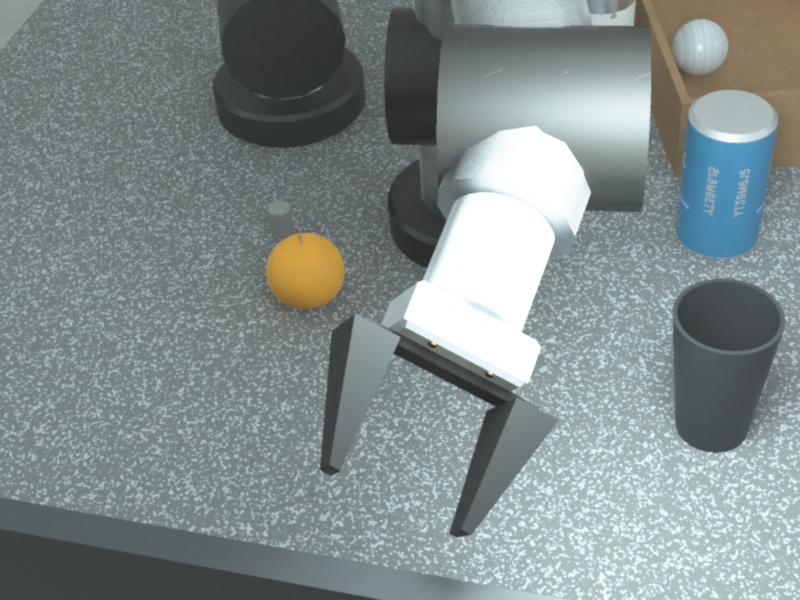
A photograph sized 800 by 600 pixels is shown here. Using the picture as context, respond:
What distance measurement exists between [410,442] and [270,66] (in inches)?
15.41

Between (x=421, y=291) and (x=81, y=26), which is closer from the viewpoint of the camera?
(x=421, y=291)

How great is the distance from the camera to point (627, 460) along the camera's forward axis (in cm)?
89.3

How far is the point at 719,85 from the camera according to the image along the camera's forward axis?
1.21 meters

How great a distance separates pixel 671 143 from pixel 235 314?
1.322ft

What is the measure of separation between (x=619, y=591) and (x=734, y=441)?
14.4 centimetres

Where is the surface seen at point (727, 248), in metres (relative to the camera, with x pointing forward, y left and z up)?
(1.024, -0.258, 0.041)

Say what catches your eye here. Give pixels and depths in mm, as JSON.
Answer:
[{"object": "ball", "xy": [699, 47], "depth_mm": 1187}, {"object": "can", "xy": [725, 173], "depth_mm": 975}]

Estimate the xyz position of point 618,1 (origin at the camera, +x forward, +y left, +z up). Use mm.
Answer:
(1138, -191, 261)

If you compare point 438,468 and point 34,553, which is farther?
point 438,468

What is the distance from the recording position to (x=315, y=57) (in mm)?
1133

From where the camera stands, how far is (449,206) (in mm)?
718

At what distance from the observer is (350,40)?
1.31 m

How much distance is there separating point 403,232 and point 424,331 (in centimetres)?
39.6

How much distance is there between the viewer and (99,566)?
0.71 m

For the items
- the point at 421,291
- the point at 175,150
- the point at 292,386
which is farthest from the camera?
the point at 175,150

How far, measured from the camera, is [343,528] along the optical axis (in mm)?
865

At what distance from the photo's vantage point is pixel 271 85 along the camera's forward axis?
3.757 ft
